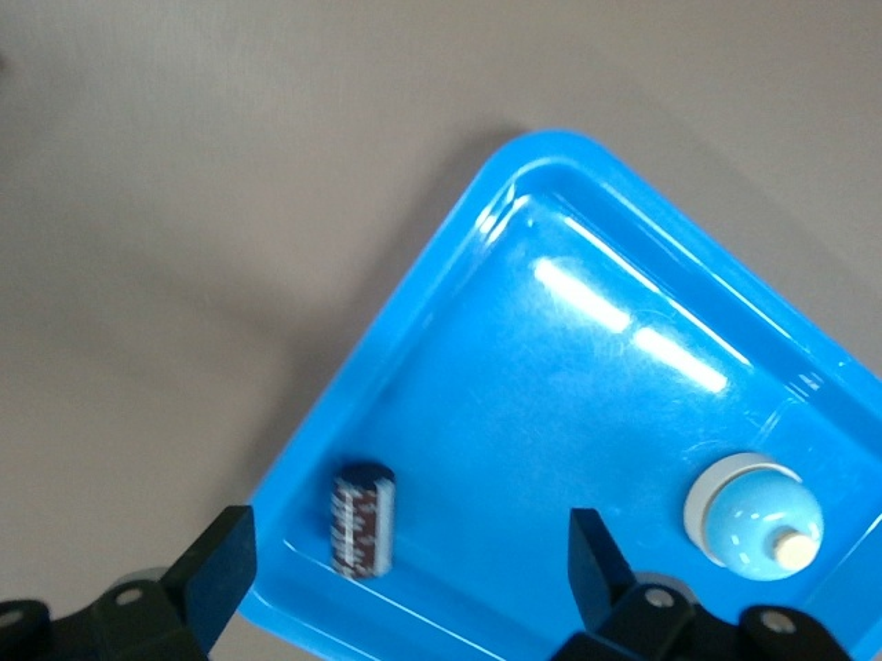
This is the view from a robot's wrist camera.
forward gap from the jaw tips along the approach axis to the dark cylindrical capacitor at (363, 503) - 74 millimeters
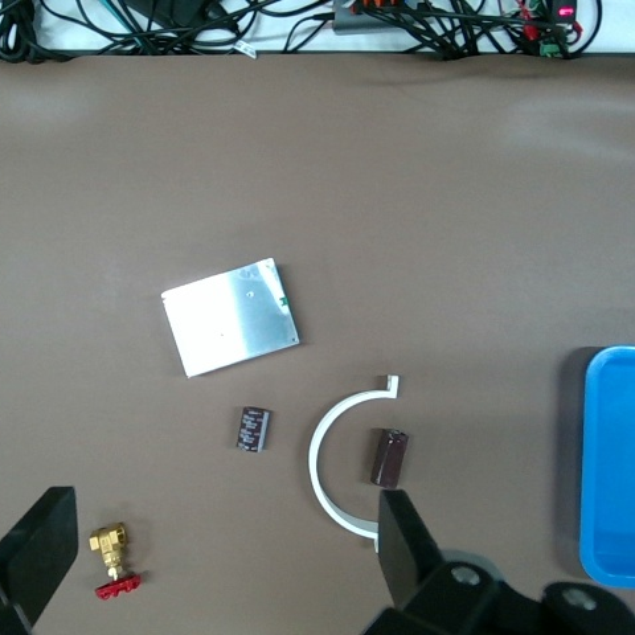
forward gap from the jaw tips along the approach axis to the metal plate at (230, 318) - 406 millimeters
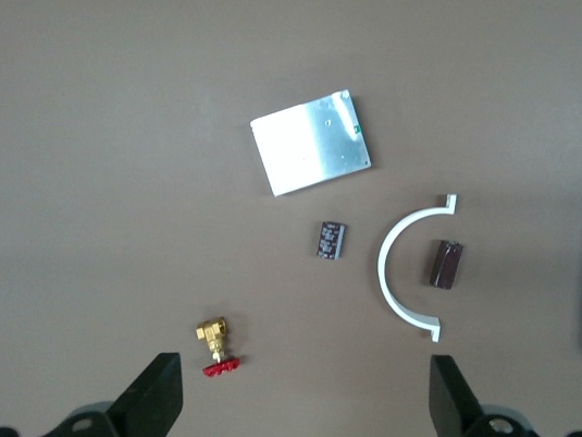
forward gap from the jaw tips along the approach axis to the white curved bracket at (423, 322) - 399 millimeters
